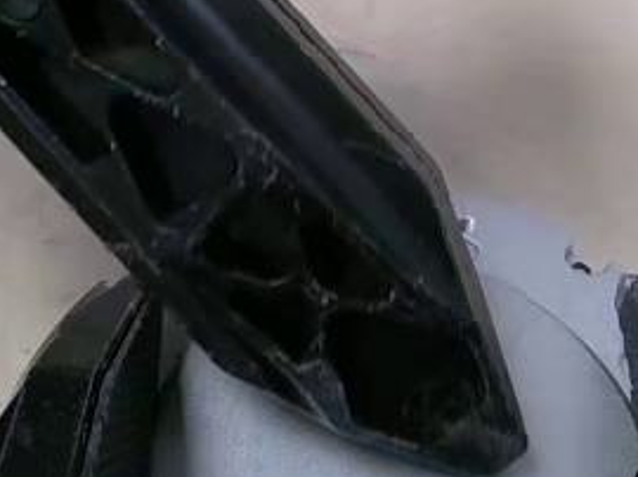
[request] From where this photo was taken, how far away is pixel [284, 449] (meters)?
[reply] about 0.095 meters
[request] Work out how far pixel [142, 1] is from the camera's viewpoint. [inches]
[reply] about 3.0 inches
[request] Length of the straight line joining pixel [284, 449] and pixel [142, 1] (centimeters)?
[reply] about 4.6 centimeters
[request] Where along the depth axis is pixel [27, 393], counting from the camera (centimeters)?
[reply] about 8.1 centimeters
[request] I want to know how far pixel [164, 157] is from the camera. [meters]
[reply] about 0.081 meters
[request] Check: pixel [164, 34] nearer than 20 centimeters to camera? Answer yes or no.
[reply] yes
